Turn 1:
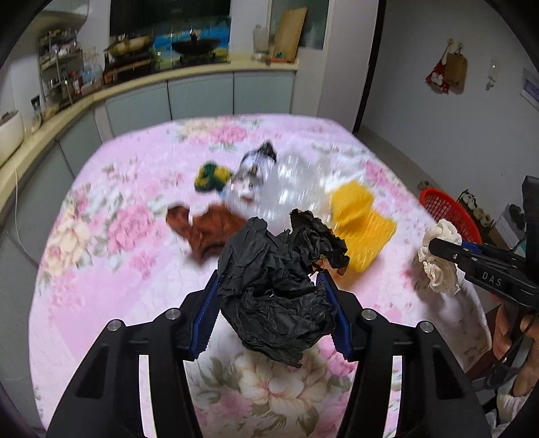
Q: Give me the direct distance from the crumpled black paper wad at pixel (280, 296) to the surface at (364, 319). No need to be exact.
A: Around 45 mm
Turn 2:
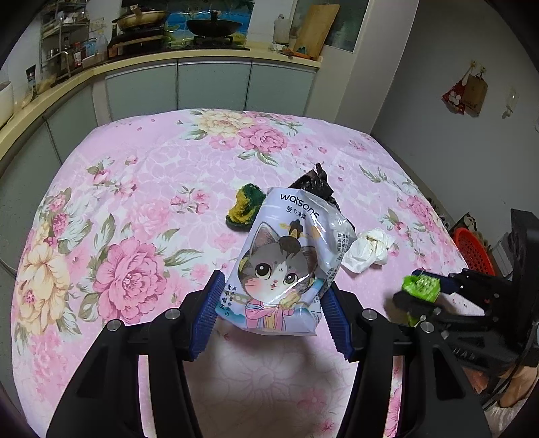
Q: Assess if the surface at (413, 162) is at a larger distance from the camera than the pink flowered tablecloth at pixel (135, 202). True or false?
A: True
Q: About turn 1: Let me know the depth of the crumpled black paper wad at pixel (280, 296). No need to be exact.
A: Around 99 mm
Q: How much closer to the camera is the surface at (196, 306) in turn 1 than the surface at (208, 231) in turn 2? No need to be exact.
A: 114 mm
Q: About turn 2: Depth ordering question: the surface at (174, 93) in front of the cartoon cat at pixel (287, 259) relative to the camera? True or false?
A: False
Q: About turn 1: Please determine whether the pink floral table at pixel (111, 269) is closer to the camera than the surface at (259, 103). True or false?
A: True
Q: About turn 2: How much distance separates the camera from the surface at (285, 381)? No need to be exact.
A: Around 122 mm
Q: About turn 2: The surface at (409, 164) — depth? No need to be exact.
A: Around 1835 mm
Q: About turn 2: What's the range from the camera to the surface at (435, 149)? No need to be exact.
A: Around 1470 mm
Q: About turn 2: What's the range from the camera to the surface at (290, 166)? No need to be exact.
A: Around 283 mm
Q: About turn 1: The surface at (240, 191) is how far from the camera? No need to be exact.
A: Around 254 mm
